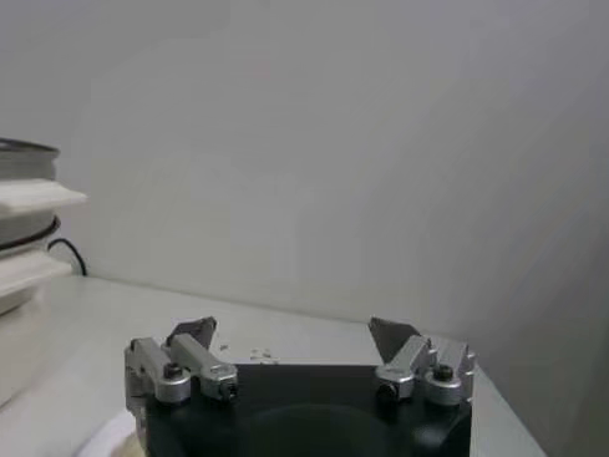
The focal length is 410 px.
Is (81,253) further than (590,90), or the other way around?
(81,253)

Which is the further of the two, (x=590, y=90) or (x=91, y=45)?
(x=91, y=45)

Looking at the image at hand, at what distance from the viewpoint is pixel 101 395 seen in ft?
1.230

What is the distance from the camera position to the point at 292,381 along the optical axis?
6.15 inches

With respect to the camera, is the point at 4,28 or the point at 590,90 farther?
the point at 4,28

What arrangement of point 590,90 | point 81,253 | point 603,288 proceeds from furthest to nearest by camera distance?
point 81,253
point 603,288
point 590,90

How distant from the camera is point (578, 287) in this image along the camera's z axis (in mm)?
598

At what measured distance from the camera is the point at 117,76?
0.604 m

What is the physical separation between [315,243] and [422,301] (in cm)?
17.9

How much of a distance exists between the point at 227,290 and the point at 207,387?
509mm

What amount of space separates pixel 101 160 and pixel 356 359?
0.481 m

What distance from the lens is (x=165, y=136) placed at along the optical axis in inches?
24.08

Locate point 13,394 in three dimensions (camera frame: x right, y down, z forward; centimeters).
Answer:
(-25.4, 14.4, 33.8)

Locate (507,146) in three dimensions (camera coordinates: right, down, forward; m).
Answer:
(0.269, -0.109, 0.570)

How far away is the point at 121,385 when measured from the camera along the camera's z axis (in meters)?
0.395

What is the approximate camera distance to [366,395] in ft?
0.495

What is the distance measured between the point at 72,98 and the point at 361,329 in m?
0.565

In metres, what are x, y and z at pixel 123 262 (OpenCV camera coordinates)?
(-0.294, 0.055, 0.649)

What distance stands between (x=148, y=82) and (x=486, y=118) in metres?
0.480

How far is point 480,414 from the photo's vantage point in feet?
1.465

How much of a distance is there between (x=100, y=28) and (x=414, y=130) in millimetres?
483

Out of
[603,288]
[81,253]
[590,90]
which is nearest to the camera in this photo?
[590,90]

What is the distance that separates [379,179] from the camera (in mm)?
593
